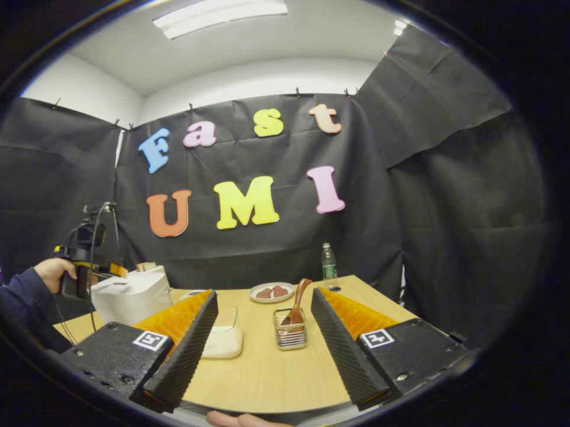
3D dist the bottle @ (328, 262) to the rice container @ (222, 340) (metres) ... 0.549
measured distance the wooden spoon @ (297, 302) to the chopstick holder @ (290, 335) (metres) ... 0.109
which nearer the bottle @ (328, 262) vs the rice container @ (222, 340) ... rice container
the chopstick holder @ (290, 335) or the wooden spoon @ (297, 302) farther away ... wooden spoon
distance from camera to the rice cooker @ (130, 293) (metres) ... 0.350
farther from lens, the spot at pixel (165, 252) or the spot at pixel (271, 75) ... spot at pixel (271, 75)
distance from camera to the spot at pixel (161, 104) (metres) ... 1.307
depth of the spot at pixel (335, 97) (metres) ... 1.209
